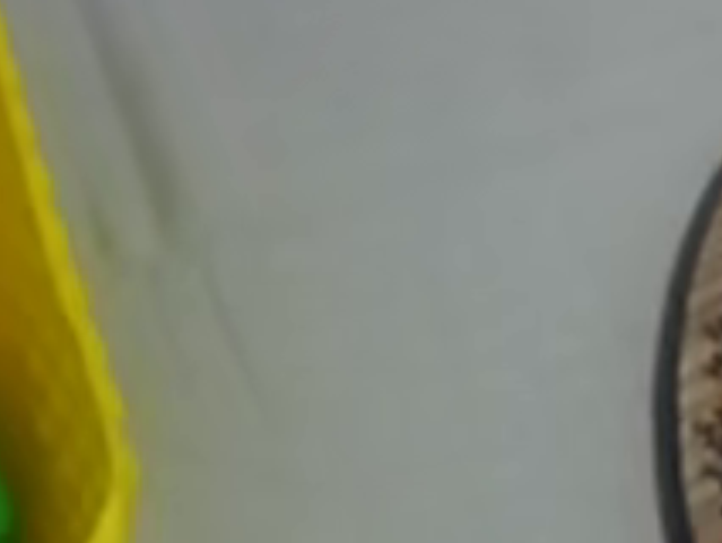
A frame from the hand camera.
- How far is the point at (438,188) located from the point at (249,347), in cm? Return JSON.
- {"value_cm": 8.5}
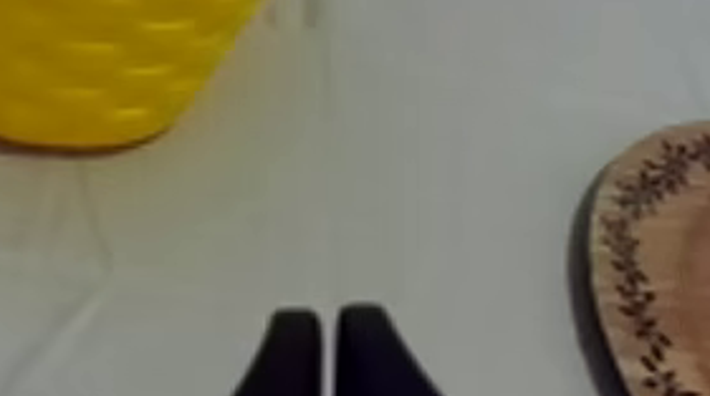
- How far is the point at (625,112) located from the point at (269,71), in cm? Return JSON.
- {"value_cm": 21.1}
